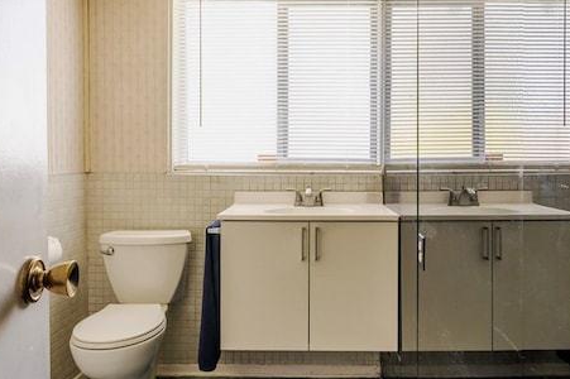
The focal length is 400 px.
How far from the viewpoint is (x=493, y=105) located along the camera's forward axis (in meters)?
1.04

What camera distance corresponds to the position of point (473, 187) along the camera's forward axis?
117 cm

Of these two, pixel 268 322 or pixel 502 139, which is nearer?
pixel 502 139

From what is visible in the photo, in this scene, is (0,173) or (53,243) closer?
(0,173)

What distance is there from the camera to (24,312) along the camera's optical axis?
60cm

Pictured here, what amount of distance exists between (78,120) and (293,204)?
126 cm

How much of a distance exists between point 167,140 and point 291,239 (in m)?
0.96

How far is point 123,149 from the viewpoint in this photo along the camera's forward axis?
2275 millimetres

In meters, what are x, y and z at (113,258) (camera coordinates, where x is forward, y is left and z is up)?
(2.09, 0.87, -0.34)

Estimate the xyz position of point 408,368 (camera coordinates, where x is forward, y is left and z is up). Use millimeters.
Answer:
(1691, -524, -748)

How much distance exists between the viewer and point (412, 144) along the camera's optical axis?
165 cm

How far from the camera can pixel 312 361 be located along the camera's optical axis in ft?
7.23

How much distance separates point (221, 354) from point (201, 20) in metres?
1.87

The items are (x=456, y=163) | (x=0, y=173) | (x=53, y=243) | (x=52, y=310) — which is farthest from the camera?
(x=52, y=310)

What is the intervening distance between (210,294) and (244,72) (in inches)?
47.5

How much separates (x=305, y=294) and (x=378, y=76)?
49.3 inches

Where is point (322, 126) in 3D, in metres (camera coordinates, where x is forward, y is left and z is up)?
(2.24, -0.22, 0.36)

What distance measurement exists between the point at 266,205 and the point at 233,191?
203 millimetres

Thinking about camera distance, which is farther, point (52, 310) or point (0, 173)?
point (52, 310)

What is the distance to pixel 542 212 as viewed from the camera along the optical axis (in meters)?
0.82

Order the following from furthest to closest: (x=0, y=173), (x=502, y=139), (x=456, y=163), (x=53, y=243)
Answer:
(x=53, y=243), (x=456, y=163), (x=502, y=139), (x=0, y=173)

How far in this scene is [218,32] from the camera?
224 cm

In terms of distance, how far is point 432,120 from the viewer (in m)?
1.45
